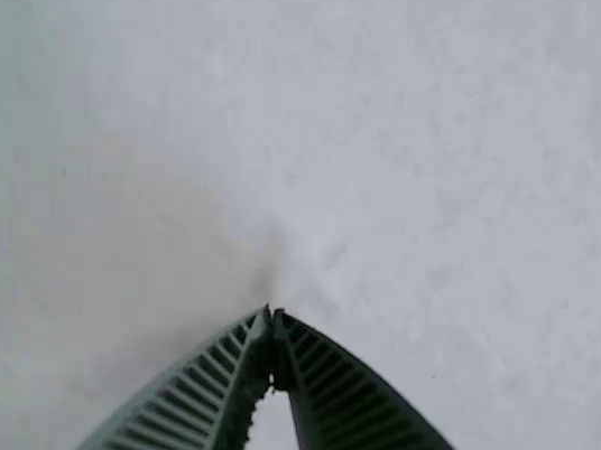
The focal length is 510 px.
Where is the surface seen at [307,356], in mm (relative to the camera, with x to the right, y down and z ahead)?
(2, 28, 107)

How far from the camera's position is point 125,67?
0.454 feet

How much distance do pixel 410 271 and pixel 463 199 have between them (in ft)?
0.080

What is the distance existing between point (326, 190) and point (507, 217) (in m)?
0.050

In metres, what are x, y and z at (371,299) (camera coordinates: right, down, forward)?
(0.020, 0.021, 0.140)

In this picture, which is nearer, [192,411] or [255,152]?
[192,411]

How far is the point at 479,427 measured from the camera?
14.0 cm

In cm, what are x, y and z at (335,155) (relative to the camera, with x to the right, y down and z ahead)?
(1.0, -1.9, 13.9)

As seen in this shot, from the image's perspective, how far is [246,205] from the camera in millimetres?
139

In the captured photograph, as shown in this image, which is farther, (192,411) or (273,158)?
(273,158)

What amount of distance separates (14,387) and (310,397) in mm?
91

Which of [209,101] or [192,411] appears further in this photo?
[209,101]

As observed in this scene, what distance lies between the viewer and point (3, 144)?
138 millimetres

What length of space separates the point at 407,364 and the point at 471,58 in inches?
3.38

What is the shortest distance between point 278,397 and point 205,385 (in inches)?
1.79

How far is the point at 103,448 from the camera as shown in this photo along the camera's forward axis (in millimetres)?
83

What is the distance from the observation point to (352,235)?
0.139m

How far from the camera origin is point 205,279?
13.9cm

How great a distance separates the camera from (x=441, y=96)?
0.140 metres

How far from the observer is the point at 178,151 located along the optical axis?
13.9 centimetres

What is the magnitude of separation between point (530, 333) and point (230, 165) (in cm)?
9.5
